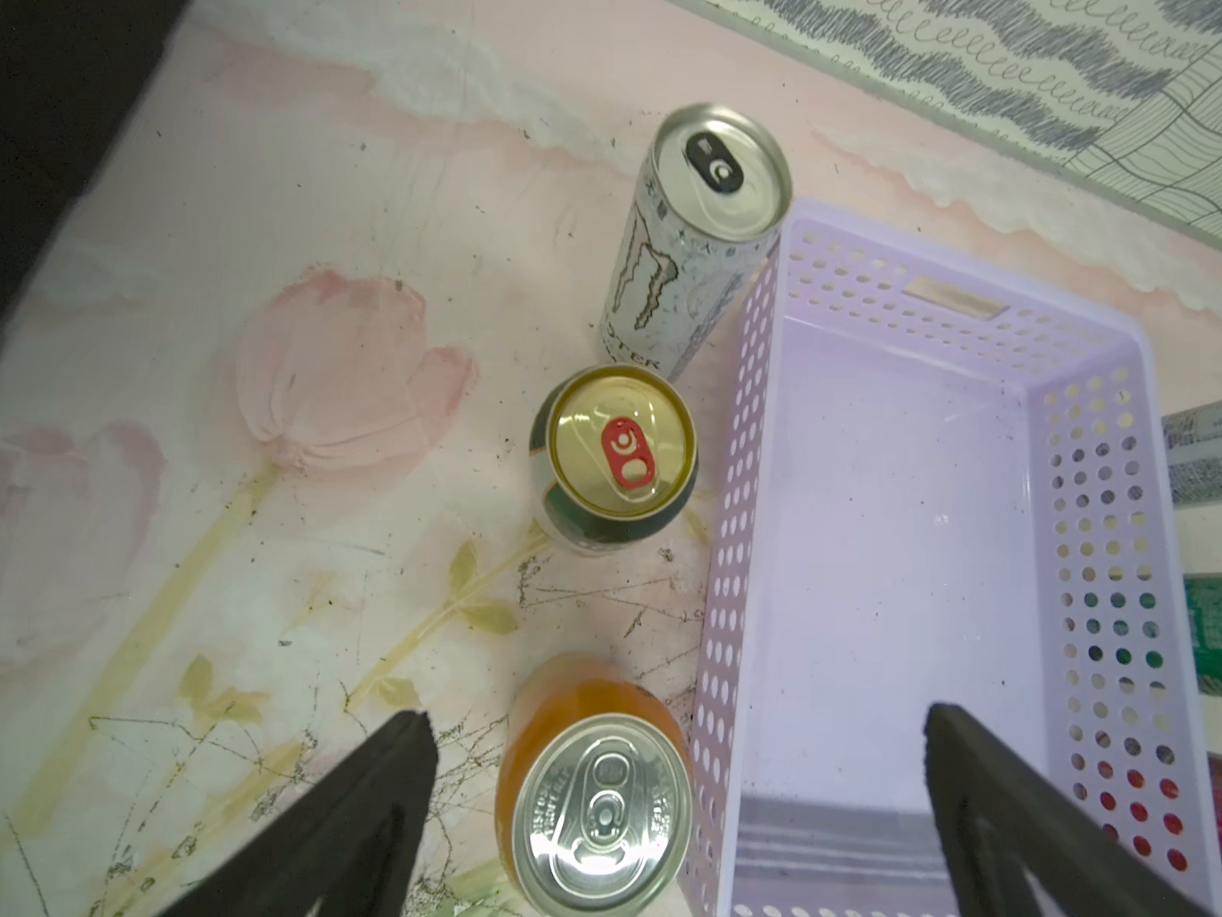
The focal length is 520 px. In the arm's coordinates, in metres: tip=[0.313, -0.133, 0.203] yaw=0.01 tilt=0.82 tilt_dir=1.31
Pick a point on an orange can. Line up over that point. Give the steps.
Orange can: at (593, 800)
Going straight down, the gripper lands at: (610, 686)
Error right in the picture ≈ -0.005 m
Error up in the picture ≈ -0.028 m
Picture right, in the arm's axes = (cos(yaw), sin(yaw)) = (cos(0.01), sin(0.01)) = (1.000, 0.010)
Picture up, in the arm's axes = (-sin(yaw), cos(yaw)) = (-0.010, 1.000)
Move = error right × picture right + error up × picture up = -0.005 × (1.000, 0.010) + (-0.028) × (-0.010, 1.000) = (-0.005, -0.028) m
New position = tip + move = (0.313, -0.133) + (-0.005, -0.028) = (0.308, -0.161) m
Distance to move = √((-0.005)² + (-0.028)²) = 0.028 m
Lined up before moving (within 0.02 m)? 0.028 ≥ 0.02, so no
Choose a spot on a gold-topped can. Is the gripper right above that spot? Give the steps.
Gold-topped can: at (613, 437)
Going straight down, the gripper lands at: (610, 686)
Error right in the picture ≈ -0.004 m
Error up in the picture ≈ 0.078 m
Picture right, in the arm's axes = (cos(yaw), sin(yaw)) = (cos(0.01), sin(0.01)) = (1.000, 0.010)
Picture up, in the arm's axes = (-sin(yaw), cos(yaw)) = (-0.010, 1.000)
Move = error right × picture right + error up × picture up = -0.004 × (1.000, 0.010) + 0.078 × (-0.010, 1.000) = (-0.005, 0.078) m
New position = tip + move = (0.313, -0.133) + (-0.005, 0.078) = (0.308, -0.055) m
Distance to move = √((-0.005)² + 0.078²) = 0.078 m
Lined up (within 0.02 m)? 0.078 ≥ 0.02, so no
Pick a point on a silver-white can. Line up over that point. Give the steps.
Silver-white can: at (715, 192)
Going straight down, the gripper lands at: (610, 686)
Error right in the picture ≈ 0.025 m
Error up in the picture ≈ 0.157 m
Picture right, in the arm's axes = (cos(yaw), sin(yaw)) = (cos(0.01), sin(0.01)) = (1.000, 0.010)
Picture up, in the arm's axes = (-sin(yaw), cos(yaw)) = (-0.010, 1.000)
Move = error right × picture right + error up × picture up = 0.025 × (1.000, 0.010) + 0.157 × (-0.010, 1.000) = (0.023, 0.157) m
New position = tip + move = (0.313, -0.133) + (0.023, 0.157) = (0.336, 0.024) m
Distance to move = √(0.023² + 0.157²) = 0.159 m
Lined up before moving (within 0.02 m)? 0.159 ≥ 0.02, so no
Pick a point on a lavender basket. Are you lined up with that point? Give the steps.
Lavender basket: at (944, 539)
Going straight down, the gripper lands at: (610, 686)
Error right in the picture ≈ 0.237 m
Error up in the picture ≈ 0.069 m
Picture right, in the arm's axes = (cos(yaw), sin(yaw)) = (cos(0.01), sin(0.01)) = (1.000, 0.010)
Picture up, in the arm's axes = (-sin(yaw), cos(yaw)) = (-0.010, 1.000)
Move = error right × picture right + error up × picture up = 0.237 × (1.000, 0.010) + 0.069 × (-0.010, 1.000) = (0.236, 0.071) m
New position = tip + move = (0.313, -0.133) + (0.236, 0.071) = (0.549, -0.062) m
Distance to move = √(0.236² + 0.071²) = 0.246 m
Lined up (within 0.02 m)? 0.246 ≥ 0.02, so no
